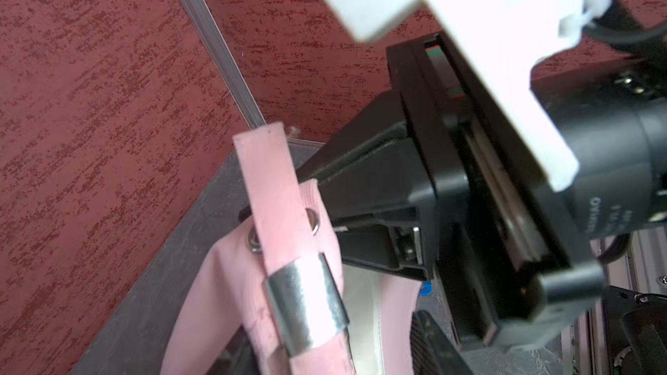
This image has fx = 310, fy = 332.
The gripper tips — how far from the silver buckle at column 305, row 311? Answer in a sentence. The gap between the jaw tips and the silver buckle at column 305, row 311 is about 0.8 inches.
